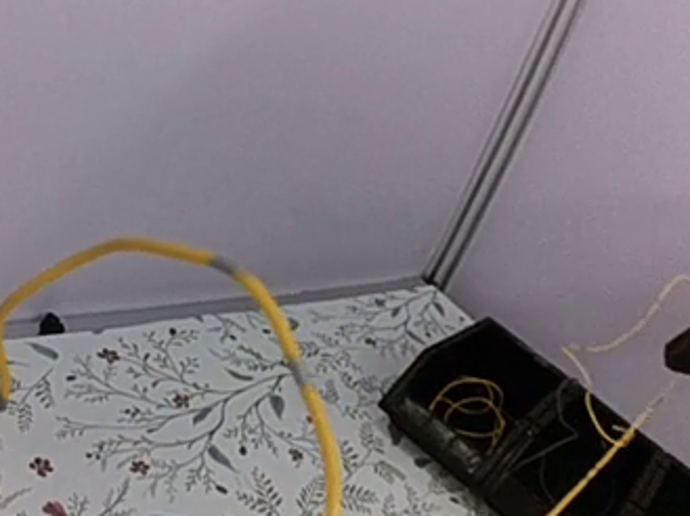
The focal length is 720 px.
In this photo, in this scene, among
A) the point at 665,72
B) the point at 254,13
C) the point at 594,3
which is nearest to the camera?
the point at 254,13

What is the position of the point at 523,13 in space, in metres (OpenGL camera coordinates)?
(0.221, 0.292, -0.817)

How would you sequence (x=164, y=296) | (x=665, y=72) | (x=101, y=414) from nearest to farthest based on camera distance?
(x=101, y=414) → (x=164, y=296) → (x=665, y=72)

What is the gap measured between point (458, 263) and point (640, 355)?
0.976 feet

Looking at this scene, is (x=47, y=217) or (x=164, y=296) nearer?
(x=47, y=217)

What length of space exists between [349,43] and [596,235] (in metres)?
0.41

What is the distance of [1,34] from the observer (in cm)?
43.9

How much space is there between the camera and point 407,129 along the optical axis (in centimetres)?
79.8

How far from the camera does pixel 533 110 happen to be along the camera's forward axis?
2.976 feet

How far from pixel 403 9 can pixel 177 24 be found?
254mm

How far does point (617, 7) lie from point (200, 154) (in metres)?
0.55

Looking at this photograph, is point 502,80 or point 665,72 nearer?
point 665,72

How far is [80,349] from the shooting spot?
1.909 feet

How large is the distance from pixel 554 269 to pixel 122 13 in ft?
2.08

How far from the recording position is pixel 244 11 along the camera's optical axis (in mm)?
563

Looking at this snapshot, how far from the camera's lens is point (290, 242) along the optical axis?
30.70 inches

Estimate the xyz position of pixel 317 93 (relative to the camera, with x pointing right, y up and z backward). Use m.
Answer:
(-0.025, 0.158, -0.674)

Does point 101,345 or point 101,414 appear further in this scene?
point 101,345

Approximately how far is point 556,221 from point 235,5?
1.721 ft

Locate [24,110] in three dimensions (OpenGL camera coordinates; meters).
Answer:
(-0.237, 0.109, -0.485)

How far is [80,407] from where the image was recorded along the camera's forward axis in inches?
20.73

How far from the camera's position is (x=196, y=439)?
553mm

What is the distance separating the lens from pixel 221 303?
0.75 metres
